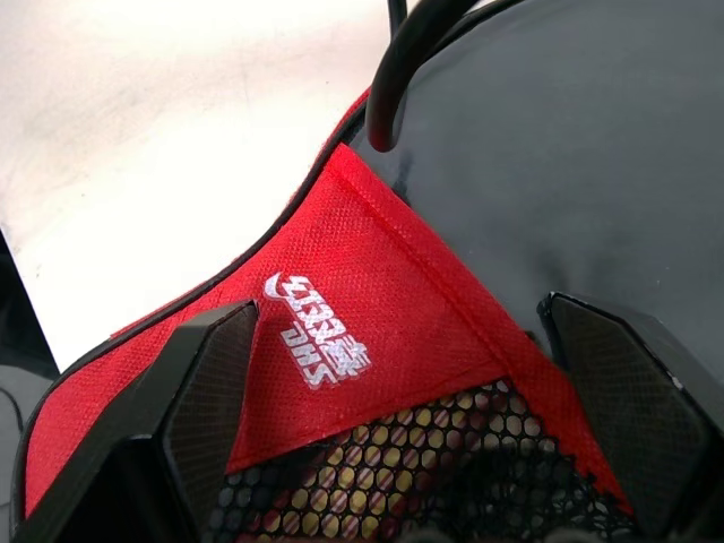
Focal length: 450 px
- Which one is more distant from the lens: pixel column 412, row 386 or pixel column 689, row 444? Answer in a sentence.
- Ranking pixel column 412, row 386 and pixel column 689, row 444 by depth, the farther comes out as pixel column 412, row 386.
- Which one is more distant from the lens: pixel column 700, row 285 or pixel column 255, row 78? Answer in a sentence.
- Ranking pixel column 700, row 285 and pixel column 255, row 78 by depth, the farther comes out as pixel column 255, row 78.
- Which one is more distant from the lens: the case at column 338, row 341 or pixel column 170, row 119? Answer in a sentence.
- Ranking the case at column 338, row 341 and pixel column 170, row 119 by depth, the farther comes out as pixel column 170, row 119.
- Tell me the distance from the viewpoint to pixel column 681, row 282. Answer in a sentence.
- From the viewpoint of this photo, pixel column 681, row 282 is 98mm away.
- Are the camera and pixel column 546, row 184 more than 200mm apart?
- No
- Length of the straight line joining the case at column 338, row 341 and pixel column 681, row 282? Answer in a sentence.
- The estimated distance from pixel column 681, row 282 to the case at column 338, row 341 is 78mm.
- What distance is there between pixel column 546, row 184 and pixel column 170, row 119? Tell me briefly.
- Pixel column 546, row 184 and pixel column 170, row 119 are 156mm apart.
